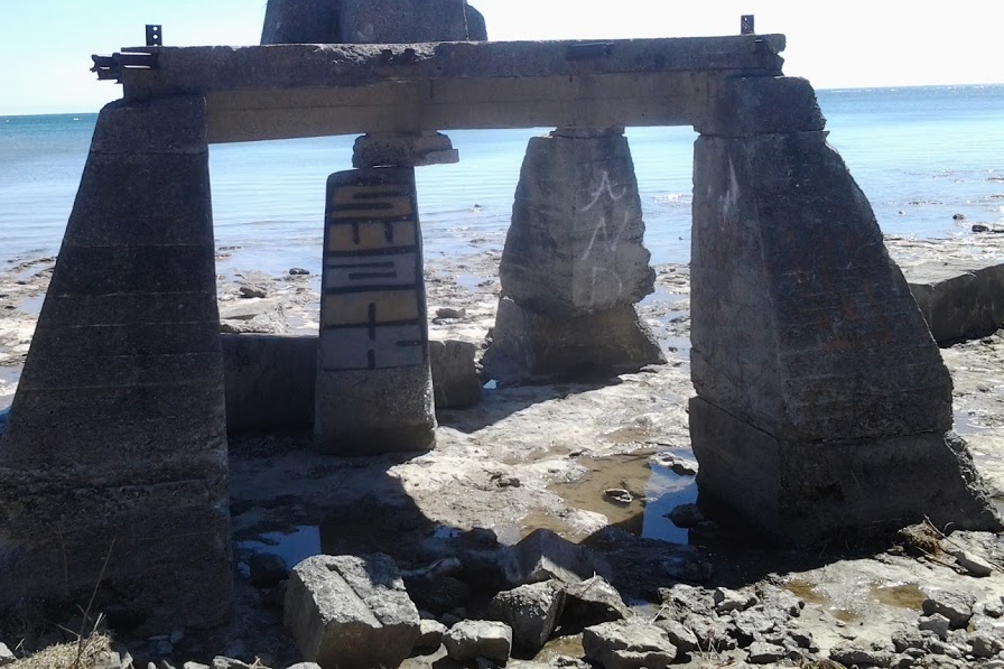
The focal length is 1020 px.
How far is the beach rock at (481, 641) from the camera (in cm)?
454.7
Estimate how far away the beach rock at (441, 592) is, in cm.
523.8
